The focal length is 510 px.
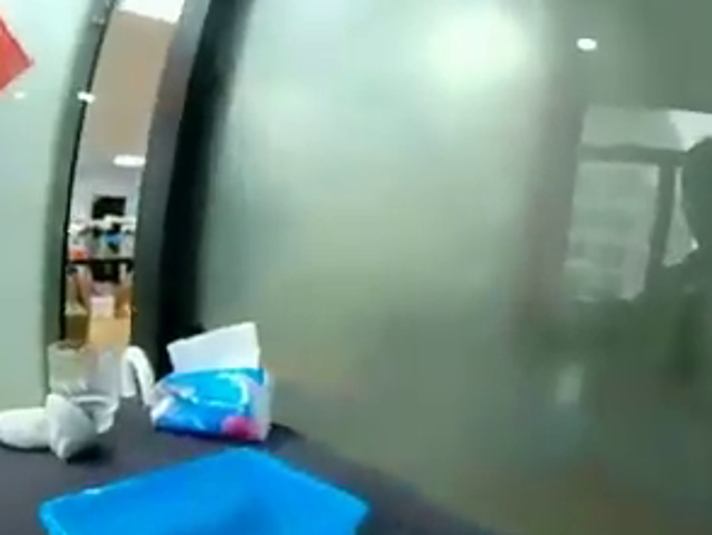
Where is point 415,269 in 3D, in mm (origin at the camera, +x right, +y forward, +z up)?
(51, 442, -2)

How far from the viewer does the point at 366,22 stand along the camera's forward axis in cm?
50.9

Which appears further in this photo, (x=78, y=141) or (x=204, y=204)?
(x=78, y=141)

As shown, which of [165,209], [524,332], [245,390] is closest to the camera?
[524,332]

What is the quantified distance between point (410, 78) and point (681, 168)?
0.846 feet

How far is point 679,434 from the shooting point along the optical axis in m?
0.27

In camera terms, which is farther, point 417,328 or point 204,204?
point 204,204

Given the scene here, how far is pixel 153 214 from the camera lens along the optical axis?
0.71m

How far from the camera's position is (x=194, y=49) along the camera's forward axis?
0.69m

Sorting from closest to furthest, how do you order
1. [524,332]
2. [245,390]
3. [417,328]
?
[524,332] < [417,328] < [245,390]

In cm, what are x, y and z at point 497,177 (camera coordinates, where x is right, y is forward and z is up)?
(10.7, 38.9, 7.3)

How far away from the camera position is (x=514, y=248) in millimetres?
375

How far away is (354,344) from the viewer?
489 mm

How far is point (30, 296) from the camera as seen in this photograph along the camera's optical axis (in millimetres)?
1363

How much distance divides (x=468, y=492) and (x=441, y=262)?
0.20 metres

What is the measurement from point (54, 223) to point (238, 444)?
1287 mm

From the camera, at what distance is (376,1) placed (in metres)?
0.50

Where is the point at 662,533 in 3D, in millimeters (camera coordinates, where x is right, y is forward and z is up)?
(210, 271, -175)

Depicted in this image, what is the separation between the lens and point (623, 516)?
0.963 ft

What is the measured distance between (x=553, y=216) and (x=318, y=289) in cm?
26.0

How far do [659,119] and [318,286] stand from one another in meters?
0.36

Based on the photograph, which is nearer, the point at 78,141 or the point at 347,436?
the point at 347,436

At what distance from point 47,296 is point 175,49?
102.9cm
